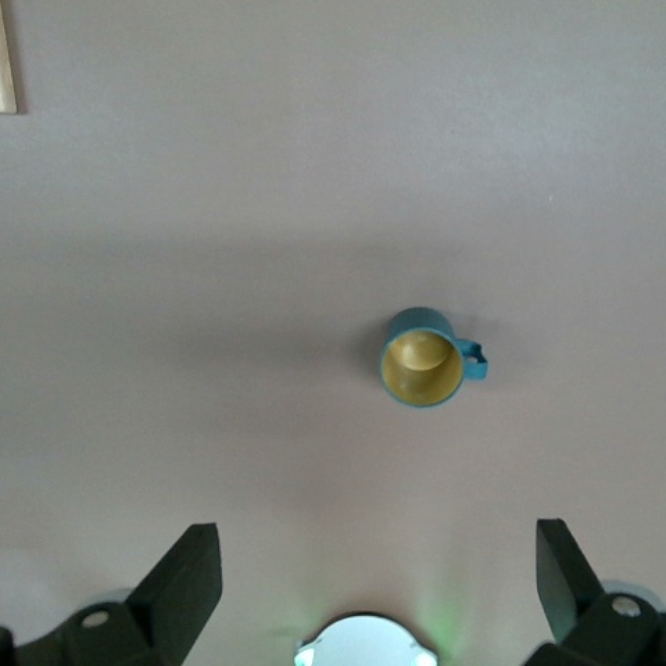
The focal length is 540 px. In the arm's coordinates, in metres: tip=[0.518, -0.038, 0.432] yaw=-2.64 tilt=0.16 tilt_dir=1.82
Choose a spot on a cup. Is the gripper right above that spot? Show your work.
Cup: pixel (428, 361)
Spot straight below the gripper: (415, 282)
Offset right in the picture ≈ 0.013 m
Offset up in the picture ≈ -0.087 m
Picture right, in the arm's axes = (cos(yaw), sin(yaw)) = (cos(-2.64), sin(-2.64)) = (-0.877, -0.481)
Picture up, in the arm's axes = (-sin(yaw), cos(yaw)) = (0.481, -0.877)
Move = offset right × picture right + offset up × picture up = 0.013 × (-0.877, -0.481) + (-0.087) × (0.481, -0.877) = (-0.053, 0.070) m
Goal = tip + move = (0.518, -0.038) + (-0.053, 0.070) = (0.465, 0.032) m
Distance to move = √((-0.053)² + 0.070²) = 0.088 m
Lined up (within 0.02 m)? 0.088 ≥ 0.02, so no
